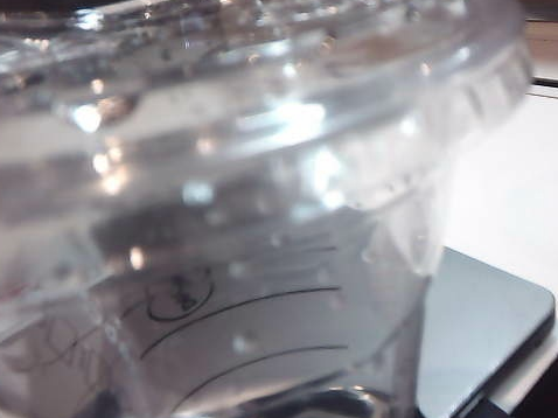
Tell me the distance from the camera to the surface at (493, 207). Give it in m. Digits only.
0.322
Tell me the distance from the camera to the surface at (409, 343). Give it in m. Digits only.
0.244
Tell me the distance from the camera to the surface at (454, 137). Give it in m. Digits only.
0.410
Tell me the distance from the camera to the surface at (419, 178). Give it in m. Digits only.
0.375
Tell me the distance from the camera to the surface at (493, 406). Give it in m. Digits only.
0.204
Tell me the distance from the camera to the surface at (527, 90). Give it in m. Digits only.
0.440
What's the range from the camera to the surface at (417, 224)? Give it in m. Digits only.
0.339
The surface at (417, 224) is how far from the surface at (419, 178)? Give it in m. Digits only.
0.050
